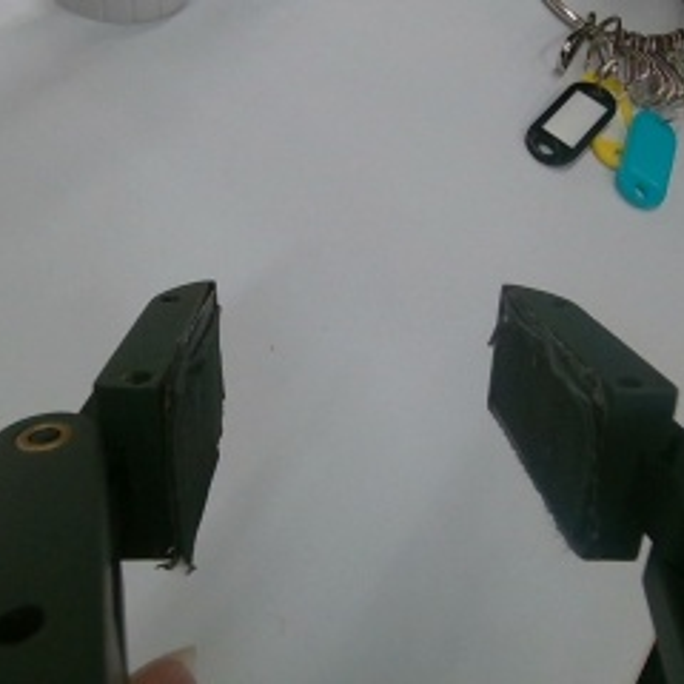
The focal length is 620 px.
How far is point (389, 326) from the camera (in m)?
0.197
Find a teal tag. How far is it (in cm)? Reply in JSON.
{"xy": [645, 175], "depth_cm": 23.6}
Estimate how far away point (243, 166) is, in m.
0.209
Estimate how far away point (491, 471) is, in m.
0.185
